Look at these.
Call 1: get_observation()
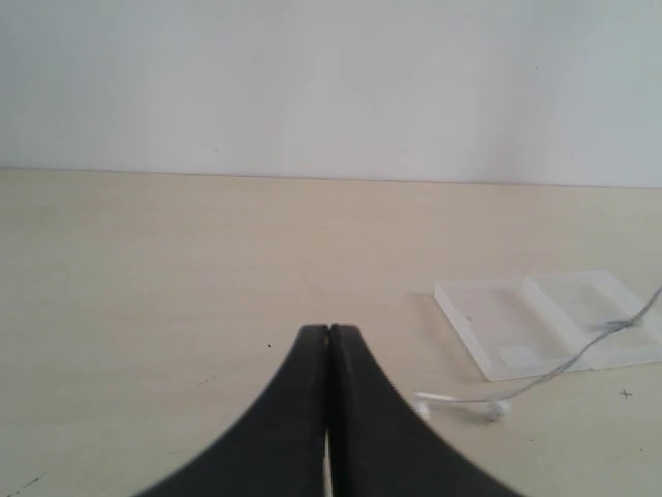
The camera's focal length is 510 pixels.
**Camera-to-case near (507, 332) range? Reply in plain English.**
In camera coordinates, the case near (507, 332) has a depth of 44.5cm.

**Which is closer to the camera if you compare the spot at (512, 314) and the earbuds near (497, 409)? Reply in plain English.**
Comparing how far the spot at (512, 314) and the earbuds near (497, 409) are from the camera, the nearer is the earbuds near (497, 409).

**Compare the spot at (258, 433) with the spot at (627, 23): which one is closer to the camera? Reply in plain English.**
Checking the spot at (258, 433) against the spot at (627, 23), the one with less depth is the spot at (258, 433).

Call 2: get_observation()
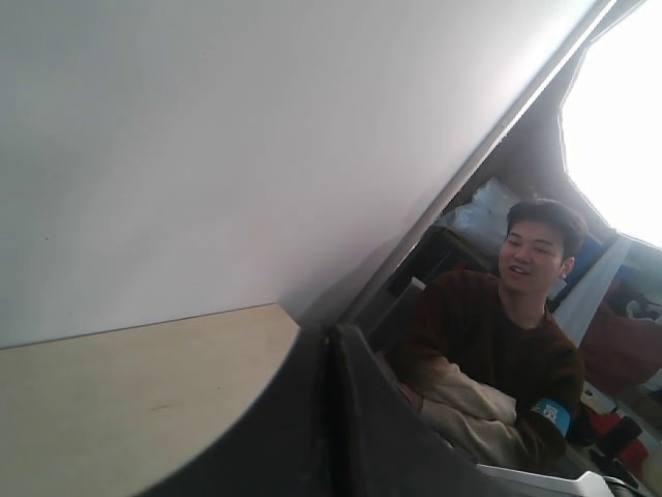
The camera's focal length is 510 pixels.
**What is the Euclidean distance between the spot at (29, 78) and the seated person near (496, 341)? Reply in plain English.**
Measured point to point, the spot at (29, 78) and the seated person near (496, 341) are 122.7cm apart.

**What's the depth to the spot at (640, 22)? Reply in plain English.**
Looking through the camera, the spot at (640, 22) is about 138.5cm away.

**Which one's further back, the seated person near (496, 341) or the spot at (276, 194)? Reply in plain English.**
Of the seated person near (496, 341) and the spot at (276, 194), the more remote from the camera is the seated person near (496, 341).

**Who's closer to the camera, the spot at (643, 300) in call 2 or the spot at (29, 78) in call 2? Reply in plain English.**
When the spot at (643, 300) in call 2 and the spot at (29, 78) in call 2 are compared by distance to the camera, the closer is the spot at (29, 78) in call 2.

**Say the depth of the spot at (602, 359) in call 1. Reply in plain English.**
The spot at (602, 359) in call 1 sits 42.7cm from the camera.

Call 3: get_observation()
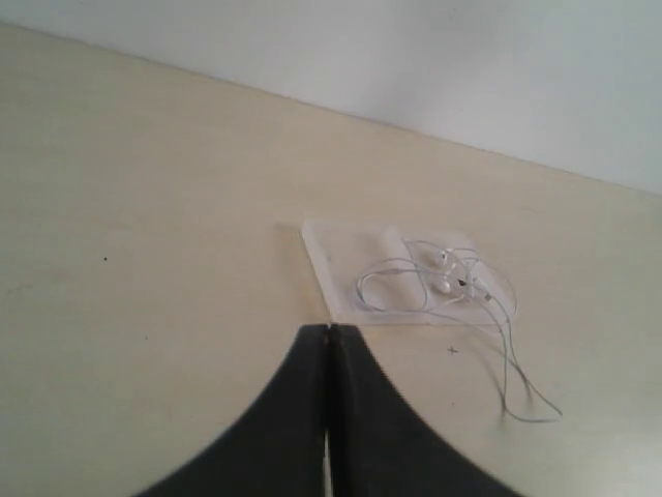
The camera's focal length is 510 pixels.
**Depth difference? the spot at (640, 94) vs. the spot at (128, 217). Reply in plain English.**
In this image, the spot at (640, 94) is behind the spot at (128, 217) by roughly 38.8cm.

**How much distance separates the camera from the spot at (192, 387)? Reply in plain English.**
The range from the camera to the spot at (192, 387) is 30.9cm.

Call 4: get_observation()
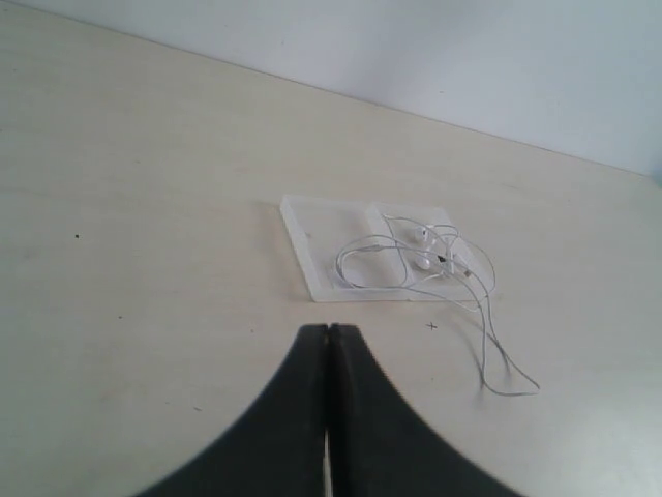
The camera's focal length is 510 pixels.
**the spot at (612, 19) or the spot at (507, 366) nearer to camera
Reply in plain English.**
Out of the spot at (612, 19) and the spot at (507, 366), closest to the camera is the spot at (507, 366).

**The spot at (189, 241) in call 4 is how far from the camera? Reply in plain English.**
The photo places the spot at (189, 241) in call 4 at a depth of 38.3cm.

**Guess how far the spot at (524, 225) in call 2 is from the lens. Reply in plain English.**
The camera sees the spot at (524, 225) in call 2 at a depth of 130.5cm.

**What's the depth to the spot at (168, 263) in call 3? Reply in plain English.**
Looking through the camera, the spot at (168, 263) in call 3 is about 37.5cm away.

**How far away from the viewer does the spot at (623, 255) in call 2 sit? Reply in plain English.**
The estimated depth of the spot at (623, 255) in call 2 from the camera is 235.6cm.

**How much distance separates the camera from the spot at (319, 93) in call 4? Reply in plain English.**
The spot at (319, 93) in call 4 sits 67.1cm from the camera.

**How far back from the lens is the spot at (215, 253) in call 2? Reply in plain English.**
From the lens, the spot at (215, 253) in call 2 is about 81.0cm away.

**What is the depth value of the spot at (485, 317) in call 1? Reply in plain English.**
From the lens, the spot at (485, 317) in call 1 is about 45.9cm away.

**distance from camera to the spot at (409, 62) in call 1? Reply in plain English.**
The range from the camera to the spot at (409, 62) in call 1 is 61.6cm.

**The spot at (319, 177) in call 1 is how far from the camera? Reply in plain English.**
By my estimate, the spot at (319, 177) in call 1 is 67.9cm from the camera.

